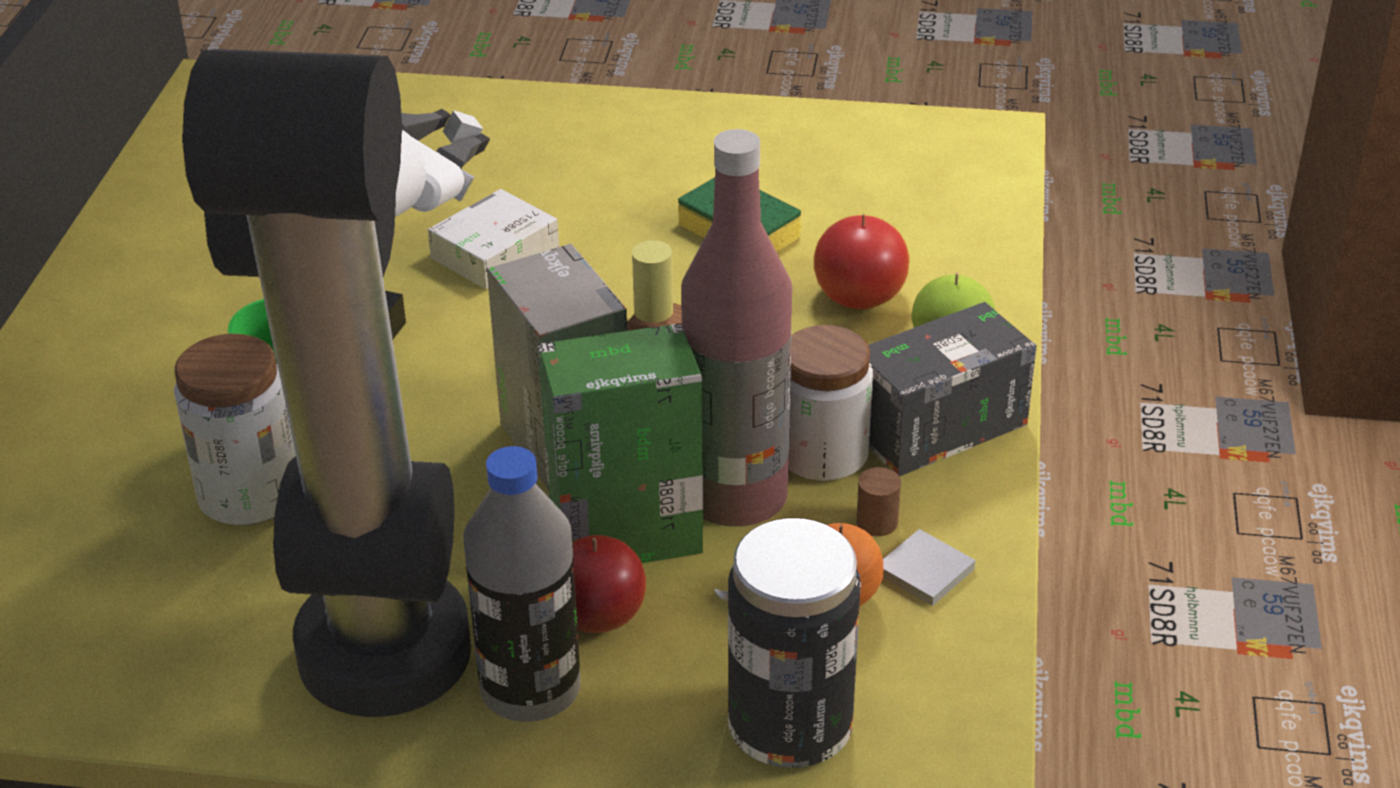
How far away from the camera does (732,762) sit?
1316 millimetres

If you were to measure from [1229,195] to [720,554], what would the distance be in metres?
1.69

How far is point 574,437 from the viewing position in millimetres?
1375

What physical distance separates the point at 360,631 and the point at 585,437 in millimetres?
195

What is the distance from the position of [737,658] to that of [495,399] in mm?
415

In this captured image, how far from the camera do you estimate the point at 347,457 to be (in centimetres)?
123.0

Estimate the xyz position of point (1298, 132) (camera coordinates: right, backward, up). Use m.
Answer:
(0.891, -3.069, 0.389)

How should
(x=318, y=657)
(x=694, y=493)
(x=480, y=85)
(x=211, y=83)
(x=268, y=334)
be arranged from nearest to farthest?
(x=211, y=83)
(x=318, y=657)
(x=694, y=493)
(x=268, y=334)
(x=480, y=85)

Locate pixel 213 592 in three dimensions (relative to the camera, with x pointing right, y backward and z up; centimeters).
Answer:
(-34.0, -144.2, -13.9)

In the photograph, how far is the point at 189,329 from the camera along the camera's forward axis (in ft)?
5.53

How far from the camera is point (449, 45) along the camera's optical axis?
330.0 centimetres

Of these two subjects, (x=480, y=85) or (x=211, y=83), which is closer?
(x=211, y=83)

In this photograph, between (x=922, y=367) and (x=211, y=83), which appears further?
(x=922, y=367)

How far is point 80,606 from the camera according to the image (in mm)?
1432

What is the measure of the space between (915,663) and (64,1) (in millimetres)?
935

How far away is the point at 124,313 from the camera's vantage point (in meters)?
1.70

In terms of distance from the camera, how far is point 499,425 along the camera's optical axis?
158.4 centimetres

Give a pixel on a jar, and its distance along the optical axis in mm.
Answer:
(233, 426), 1433 mm
